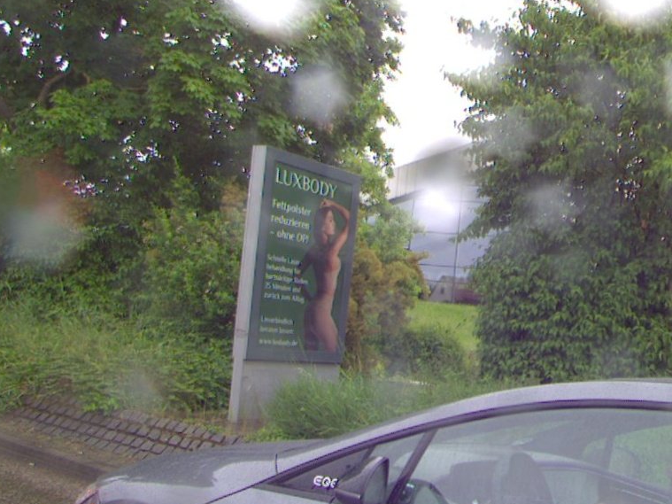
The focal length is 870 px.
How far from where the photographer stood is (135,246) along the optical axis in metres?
11.7

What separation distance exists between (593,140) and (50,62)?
8.46 m

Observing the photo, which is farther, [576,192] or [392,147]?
[392,147]

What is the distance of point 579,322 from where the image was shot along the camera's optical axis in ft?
23.2

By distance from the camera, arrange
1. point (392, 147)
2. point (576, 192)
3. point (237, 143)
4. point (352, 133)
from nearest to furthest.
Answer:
point (576, 192) < point (237, 143) < point (352, 133) < point (392, 147)

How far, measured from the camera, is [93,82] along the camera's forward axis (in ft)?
40.8

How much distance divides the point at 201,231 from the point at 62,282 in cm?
201

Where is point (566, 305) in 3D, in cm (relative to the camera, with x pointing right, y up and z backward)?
(195, -42, -721)

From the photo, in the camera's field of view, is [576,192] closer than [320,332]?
Yes

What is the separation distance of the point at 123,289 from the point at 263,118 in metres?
2.63

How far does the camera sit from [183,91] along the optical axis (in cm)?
1134

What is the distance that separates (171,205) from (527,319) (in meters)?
6.11

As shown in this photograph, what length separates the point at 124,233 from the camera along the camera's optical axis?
463 inches

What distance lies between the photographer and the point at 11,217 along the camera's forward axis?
494 inches

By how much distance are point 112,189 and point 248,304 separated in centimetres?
424

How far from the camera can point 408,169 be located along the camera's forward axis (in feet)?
202

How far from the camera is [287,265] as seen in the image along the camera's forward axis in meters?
8.69

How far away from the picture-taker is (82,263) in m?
11.4

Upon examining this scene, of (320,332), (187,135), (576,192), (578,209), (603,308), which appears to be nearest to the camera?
(603,308)

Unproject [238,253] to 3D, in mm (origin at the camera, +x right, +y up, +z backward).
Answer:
(-1069, -31, -10264)

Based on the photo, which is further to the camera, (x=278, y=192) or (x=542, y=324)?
(x=278, y=192)

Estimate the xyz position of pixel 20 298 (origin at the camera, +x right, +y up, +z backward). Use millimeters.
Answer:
(-3864, -601, -11685)

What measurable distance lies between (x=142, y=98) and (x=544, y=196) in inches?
237
